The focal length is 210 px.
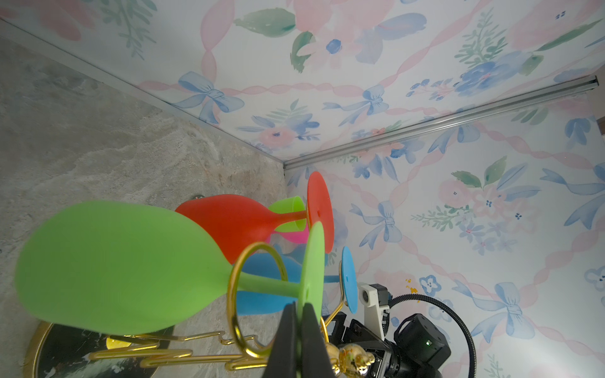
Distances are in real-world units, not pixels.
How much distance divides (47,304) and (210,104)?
17.88 inches

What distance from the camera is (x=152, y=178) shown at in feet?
1.212

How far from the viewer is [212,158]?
20.11 inches

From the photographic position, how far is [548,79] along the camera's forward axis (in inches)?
22.83

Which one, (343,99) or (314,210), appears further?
(343,99)

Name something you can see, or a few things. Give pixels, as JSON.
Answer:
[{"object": "green wine glass", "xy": [114, 265]}]

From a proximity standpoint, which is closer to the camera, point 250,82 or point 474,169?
point 250,82

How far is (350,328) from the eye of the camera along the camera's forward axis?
44.5 centimetres

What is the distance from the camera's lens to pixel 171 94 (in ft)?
1.390

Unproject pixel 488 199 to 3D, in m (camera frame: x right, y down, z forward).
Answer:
(0.601, 0.015, 0.667)

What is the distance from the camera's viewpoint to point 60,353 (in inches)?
8.94

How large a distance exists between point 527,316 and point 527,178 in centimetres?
37.2

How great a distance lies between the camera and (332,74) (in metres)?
0.448

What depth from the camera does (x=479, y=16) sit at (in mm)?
366

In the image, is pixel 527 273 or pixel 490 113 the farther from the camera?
pixel 490 113

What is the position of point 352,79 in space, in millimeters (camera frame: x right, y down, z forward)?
(122, -240, 473)

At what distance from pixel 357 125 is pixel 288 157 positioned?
318mm

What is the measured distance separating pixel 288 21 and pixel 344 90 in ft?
0.750
